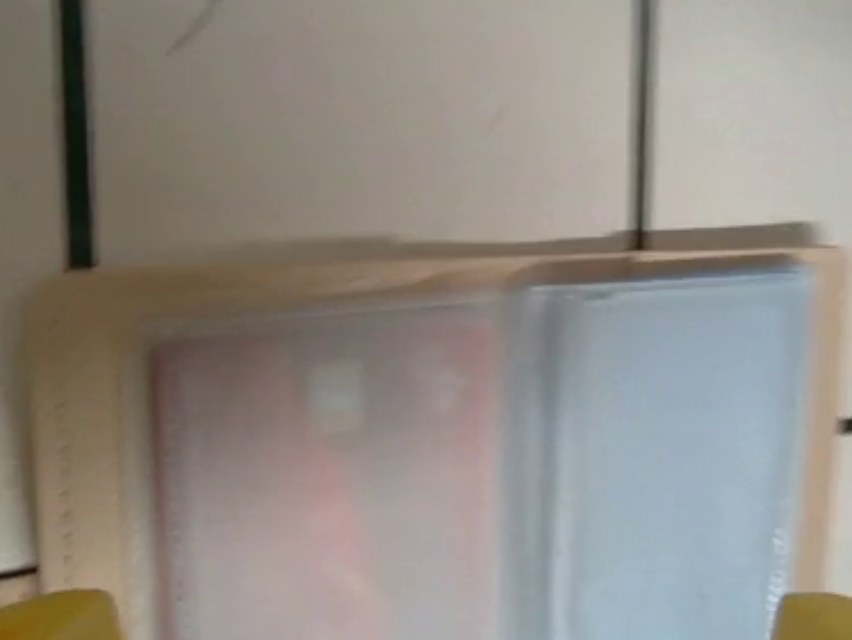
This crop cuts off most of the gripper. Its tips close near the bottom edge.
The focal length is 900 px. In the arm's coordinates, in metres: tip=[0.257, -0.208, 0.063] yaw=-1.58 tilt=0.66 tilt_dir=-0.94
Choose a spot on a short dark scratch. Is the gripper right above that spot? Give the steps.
Short dark scratch: at (199, 10)
Spot straight below the gripper: (278, 513)
Gap right in the picture ≈ -0.009 m
Gap up in the picture ≈ 0.073 m
Picture right, in the arm's axes = (cos(yaw), sin(yaw)) = (cos(-1.58), sin(-1.58)) = (-0.009, -1.000)
Picture up, in the arm's axes = (-sin(yaw), cos(yaw)) = (1.000, -0.009)
Move = gap right * picture right + gap up * picture up = -0.009 * (-0.009, -1.000) + 0.073 * (1.000, -0.009) = (0.073, 0.008) m
Target = tip + move = (0.257, -0.208) + (0.073, 0.008) = (0.330, -0.200) m
Length of the move = sqrt(0.073^2 + 0.008^2) = 0.073 m
Lined up (within 0.02 m)? 0.073 >= 0.02, so no
